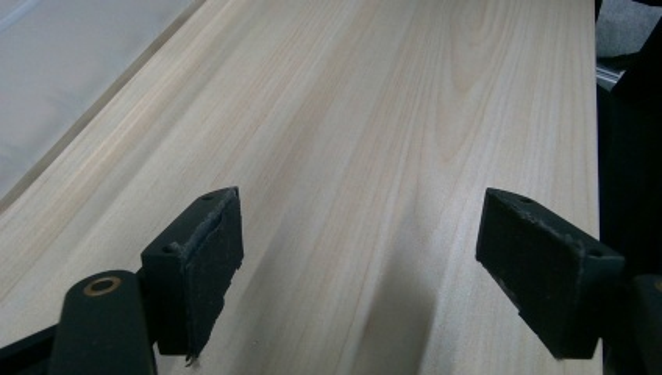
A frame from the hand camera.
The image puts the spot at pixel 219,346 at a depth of 10.8 cm.
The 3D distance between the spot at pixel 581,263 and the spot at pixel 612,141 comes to 28.7 cm.
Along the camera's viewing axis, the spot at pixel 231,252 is 8.6 cm out.
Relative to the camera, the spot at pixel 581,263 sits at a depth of 5.9 cm.
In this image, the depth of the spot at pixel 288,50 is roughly 17.0 cm.
